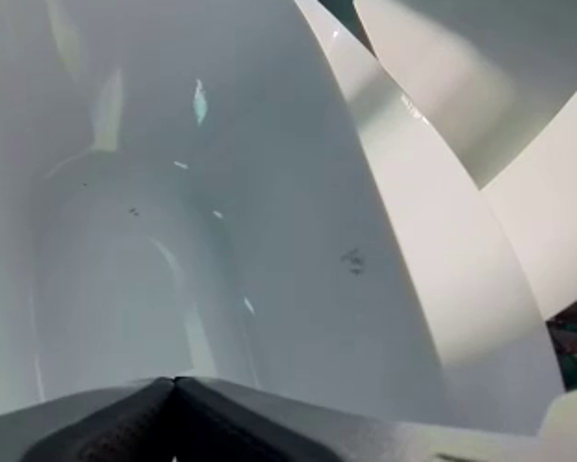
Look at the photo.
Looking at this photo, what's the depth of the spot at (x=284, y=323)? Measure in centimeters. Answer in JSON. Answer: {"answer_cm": 51.8}
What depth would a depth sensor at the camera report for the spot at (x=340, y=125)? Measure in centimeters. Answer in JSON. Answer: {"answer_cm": 54.6}
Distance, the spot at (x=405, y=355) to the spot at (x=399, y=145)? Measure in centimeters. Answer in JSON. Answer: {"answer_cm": 32.3}
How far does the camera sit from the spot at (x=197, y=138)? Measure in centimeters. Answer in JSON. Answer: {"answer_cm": 60.0}
